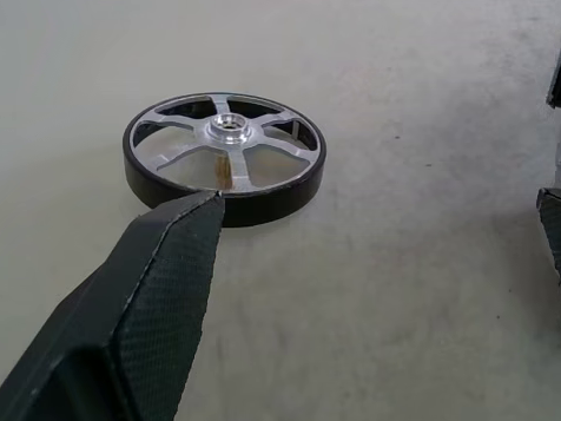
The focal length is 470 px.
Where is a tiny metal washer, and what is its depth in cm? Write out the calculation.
Pixel: (225, 125)
Opposite edges: (124, 138), (320, 177)
Span in pixels = √((320 − 124)² + (177 − 138)²) = 200 px
Actual span ≈ 7.6 cm
Distance from the camera = focal length × actual span ÷ span in pixels = 470 × 7.6 ÷ 200 = 17.9 cm
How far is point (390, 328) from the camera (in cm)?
15.2
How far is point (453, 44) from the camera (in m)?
0.276
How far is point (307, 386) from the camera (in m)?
0.140
